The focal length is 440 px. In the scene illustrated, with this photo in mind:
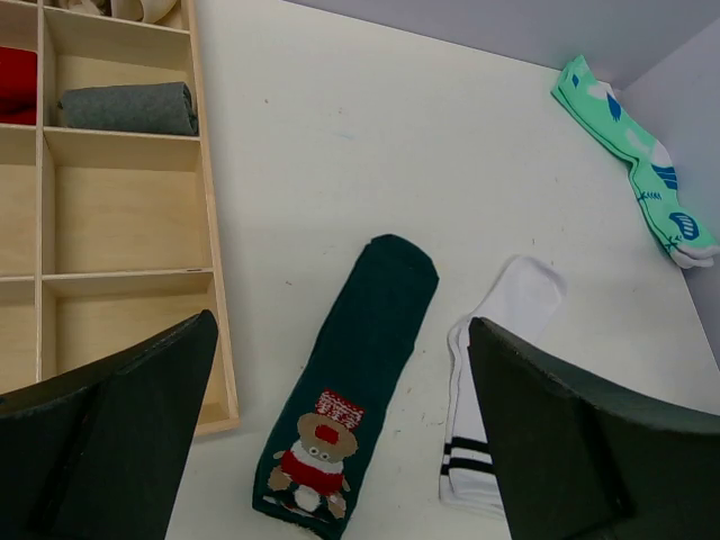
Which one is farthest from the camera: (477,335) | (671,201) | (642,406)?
(671,201)

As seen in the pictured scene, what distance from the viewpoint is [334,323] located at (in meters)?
0.393

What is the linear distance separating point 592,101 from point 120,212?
67.3 cm

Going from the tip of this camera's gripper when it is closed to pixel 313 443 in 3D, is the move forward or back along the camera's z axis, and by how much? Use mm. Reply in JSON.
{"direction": "forward", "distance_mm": 200}

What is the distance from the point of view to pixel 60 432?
0.073m

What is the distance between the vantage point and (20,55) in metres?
0.327

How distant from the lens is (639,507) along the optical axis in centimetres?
6.1

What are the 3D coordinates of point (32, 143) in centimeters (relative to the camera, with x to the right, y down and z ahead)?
(-23.7, -9.4, 31.6)

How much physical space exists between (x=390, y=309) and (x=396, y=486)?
15.4cm

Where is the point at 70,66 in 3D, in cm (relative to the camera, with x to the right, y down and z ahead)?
(-24.8, -17.8, 37.5)

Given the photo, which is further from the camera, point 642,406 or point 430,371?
point 430,371

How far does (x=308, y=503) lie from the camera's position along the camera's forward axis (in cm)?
32.0

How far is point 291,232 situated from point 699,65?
694 millimetres

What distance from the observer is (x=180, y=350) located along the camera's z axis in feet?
0.394

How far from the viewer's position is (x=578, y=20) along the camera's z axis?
60.6cm

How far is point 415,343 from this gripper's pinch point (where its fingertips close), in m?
0.290

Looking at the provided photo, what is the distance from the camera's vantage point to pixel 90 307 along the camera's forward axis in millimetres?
324

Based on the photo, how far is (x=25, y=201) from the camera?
12.87 inches

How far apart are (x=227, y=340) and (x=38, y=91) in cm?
22.2

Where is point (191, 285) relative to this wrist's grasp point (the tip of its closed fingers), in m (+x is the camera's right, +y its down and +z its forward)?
(-0.123, -0.008, 0.191)

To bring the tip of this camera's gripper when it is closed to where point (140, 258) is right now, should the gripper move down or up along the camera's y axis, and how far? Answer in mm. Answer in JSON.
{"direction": "up", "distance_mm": 29}

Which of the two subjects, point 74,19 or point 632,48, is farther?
point 632,48

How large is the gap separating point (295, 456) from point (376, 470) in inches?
3.01

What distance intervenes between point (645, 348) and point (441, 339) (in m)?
0.314

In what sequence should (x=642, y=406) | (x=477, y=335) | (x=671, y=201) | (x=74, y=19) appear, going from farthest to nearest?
1. (x=671, y=201)
2. (x=74, y=19)
3. (x=477, y=335)
4. (x=642, y=406)

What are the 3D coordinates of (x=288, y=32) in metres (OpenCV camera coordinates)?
(-0.079, -0.271, 0.492)

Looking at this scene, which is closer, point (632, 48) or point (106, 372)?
point (106, 372)
